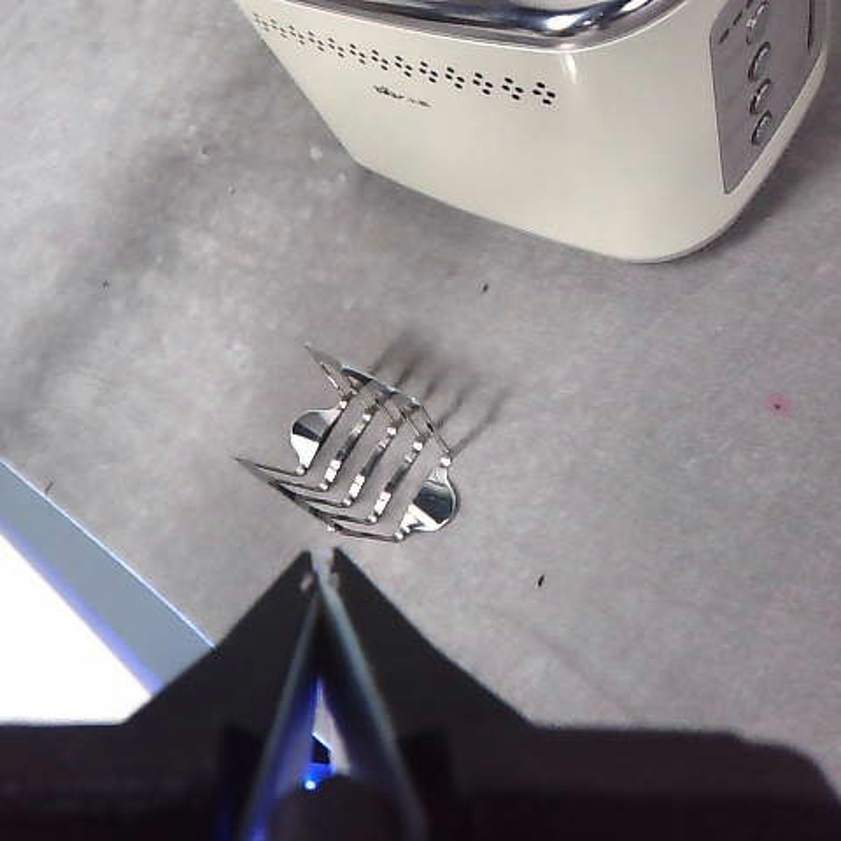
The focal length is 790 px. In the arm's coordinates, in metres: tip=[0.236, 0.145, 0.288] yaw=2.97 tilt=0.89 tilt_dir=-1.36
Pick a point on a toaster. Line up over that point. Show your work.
Toaster: pixel (572, 97)
Spot straight below the gripper: (583, 725)
Error right in the image ≈ 0.045 m
Error up in the image ≈ 0.200 m
Image right, in the arm's axes = (cos(yaw), sin(yaw)) = (cos(2.97), sin(2.97)) = (-0.985, 0.171)
Image up, in the arm's axes = (-sin(yaw), cos(yaw)) = (-0.171, -0.985)
Move = error right * image right + error up * image up = 0.045 * (-0.985, 0.171) + 0.200 * (-0.171, -0.985) = (-0.079, -0.189) m
New position = tip + move = (0.236, 0.145) + (-0.079, -0.189) = (0.157, -0.044) m
Length of the move = sqrt((-0.079)^2 + (-0.189)^2) = 0.205 m
Lined up already (within 0.02 m)? 0.205 >= 0.02, so no
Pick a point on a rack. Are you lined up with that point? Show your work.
Rack: pixel (365, 459)
Spot straight below the gripper: (583, 725)
Error right in the image ≈ -0.100 m
Error up in the image ≈ 0.142 m
Image right, in the arm's axes = (cos(yaw), sin(yaw)) = (cos(2.97), sin(2.97)) = (-0.985, 0.171)
Image up, in the arm's axes = (-sin(yaw), cos(yaw)) = (-0.171, -0.985)
Move = error right * image right + error up * image up = -0.100 * (-0.985, 0.171) + 0.142 * (-0.171, -0.985) = (0.074, -0.157) m
New position = tip + move = (0.236, 0.145) + (0.074, -0.157) = (0.310, -0.012) m
Length of the move = sqrt(0.074^2 + (-0.157)^2) = 0.174 m
Lined up (within 0.02 m)? 0.174 >= 0.02, so no
